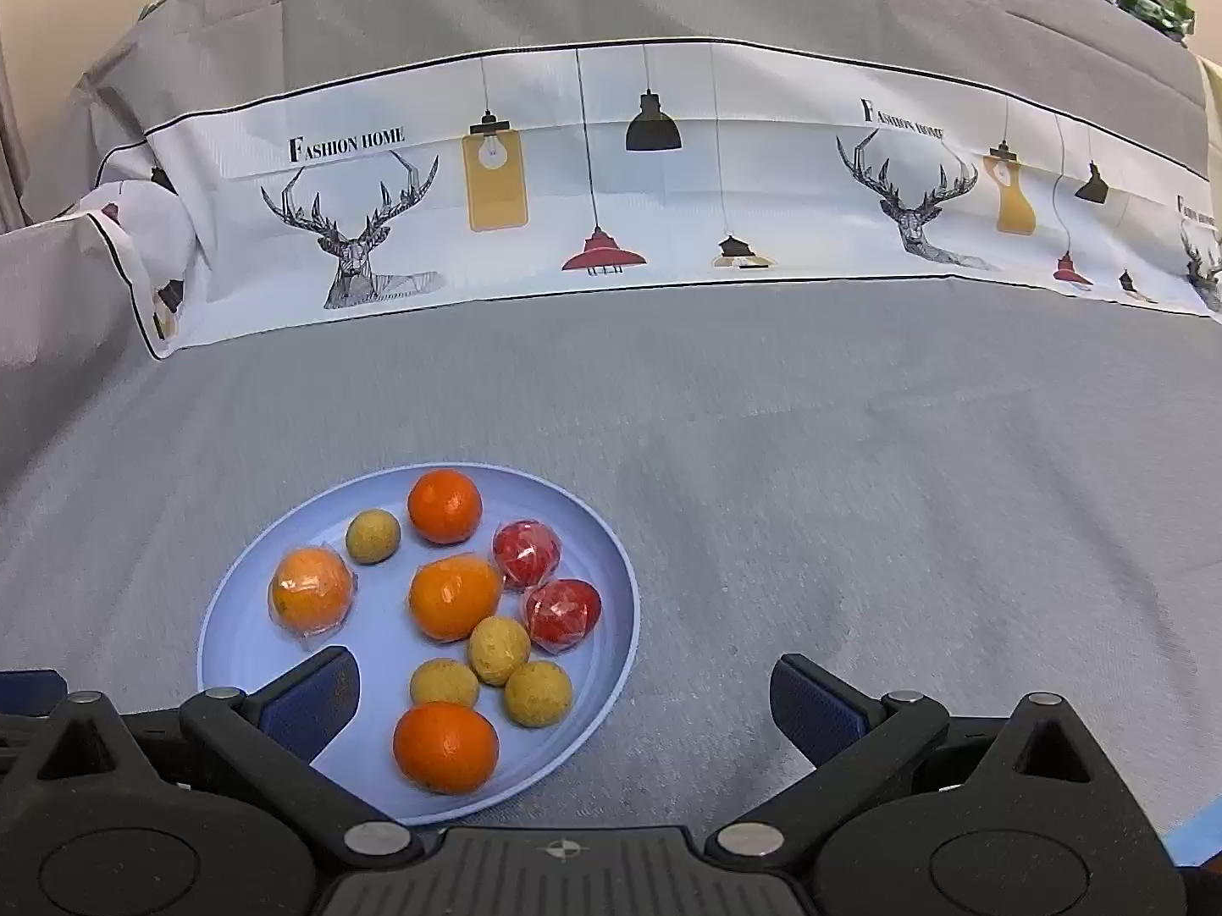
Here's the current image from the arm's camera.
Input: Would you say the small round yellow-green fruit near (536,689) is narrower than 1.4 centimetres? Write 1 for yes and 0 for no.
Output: 0
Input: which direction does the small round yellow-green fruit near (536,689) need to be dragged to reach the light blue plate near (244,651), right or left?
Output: left
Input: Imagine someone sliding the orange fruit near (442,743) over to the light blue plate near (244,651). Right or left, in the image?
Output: left
